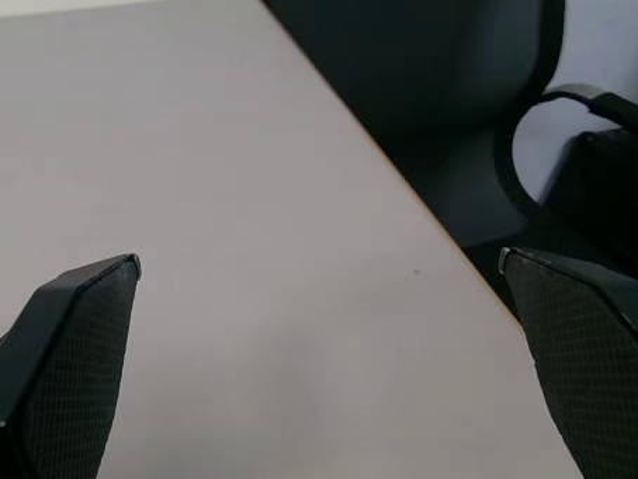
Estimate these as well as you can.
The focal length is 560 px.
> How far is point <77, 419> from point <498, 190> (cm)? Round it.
Roughly 84cm
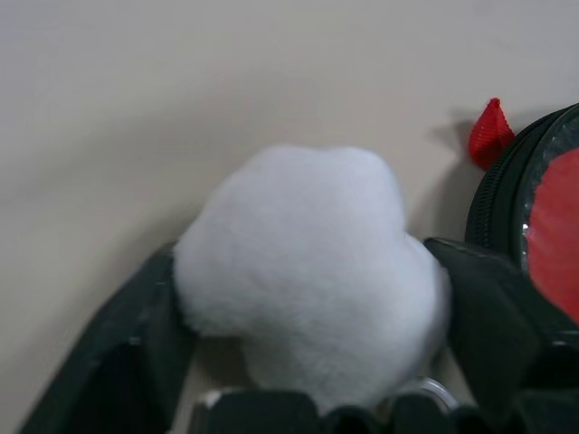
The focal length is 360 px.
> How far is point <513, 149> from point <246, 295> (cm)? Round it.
Roughly 11cm
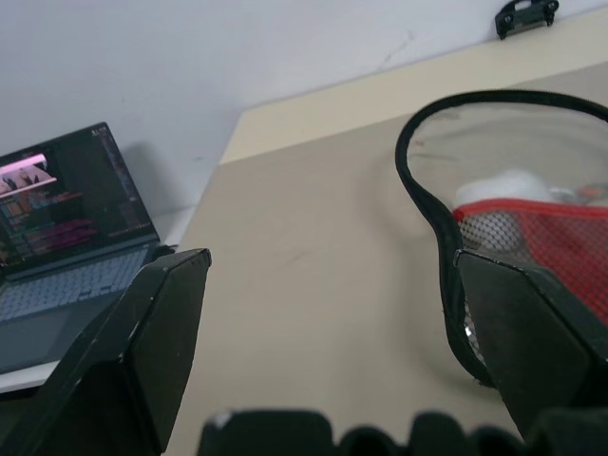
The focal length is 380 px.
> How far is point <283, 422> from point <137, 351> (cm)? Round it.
Roughly 3cm
